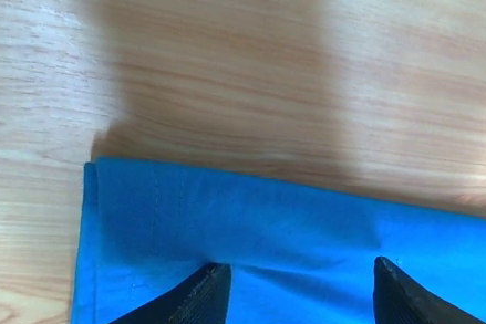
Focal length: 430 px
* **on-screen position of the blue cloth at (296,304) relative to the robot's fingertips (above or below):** below
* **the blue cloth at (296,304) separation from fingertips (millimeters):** 26
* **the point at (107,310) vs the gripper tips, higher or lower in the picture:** lower
